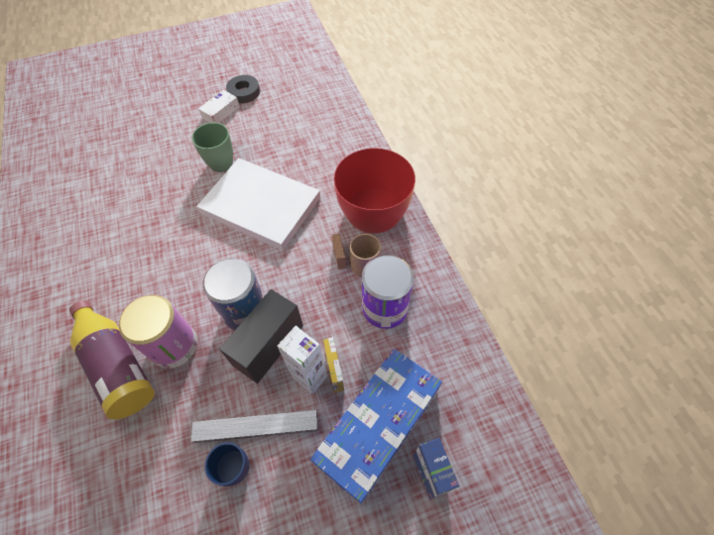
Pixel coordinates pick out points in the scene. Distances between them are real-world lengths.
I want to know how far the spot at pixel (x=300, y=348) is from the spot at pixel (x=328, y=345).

Approx. 97mm

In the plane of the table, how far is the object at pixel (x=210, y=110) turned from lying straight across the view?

Approx. 53 deg

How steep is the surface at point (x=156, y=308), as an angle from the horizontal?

Approx. 0 deg

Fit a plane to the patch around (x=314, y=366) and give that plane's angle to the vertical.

Approx. 0 deg

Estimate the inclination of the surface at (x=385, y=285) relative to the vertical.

Approx. 90 deg

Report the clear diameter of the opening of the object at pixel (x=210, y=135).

Approx. 64mm

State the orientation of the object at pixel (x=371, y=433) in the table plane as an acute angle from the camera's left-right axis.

Approx. 53 deg

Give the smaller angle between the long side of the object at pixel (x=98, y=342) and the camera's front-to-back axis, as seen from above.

Approx. 37 deg

